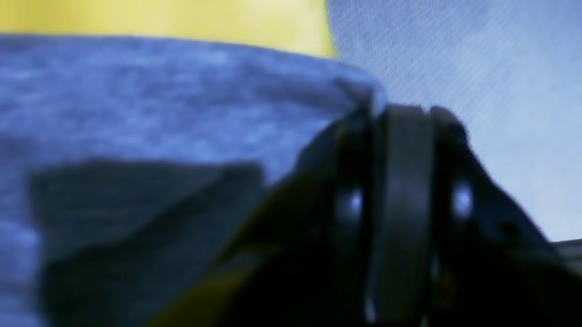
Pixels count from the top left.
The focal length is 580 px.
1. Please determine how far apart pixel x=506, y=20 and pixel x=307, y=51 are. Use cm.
Approx. 110.5 cm
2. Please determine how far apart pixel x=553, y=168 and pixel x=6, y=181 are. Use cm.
Approx. 117.3 cm
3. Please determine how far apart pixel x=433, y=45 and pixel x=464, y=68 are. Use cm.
Approx. 7.9 cm
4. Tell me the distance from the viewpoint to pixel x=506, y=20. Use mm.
Approx. 1153 mm
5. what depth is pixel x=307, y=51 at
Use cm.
Approx. 17.4 cm
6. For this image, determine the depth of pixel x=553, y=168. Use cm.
Approx. 113.8 cm
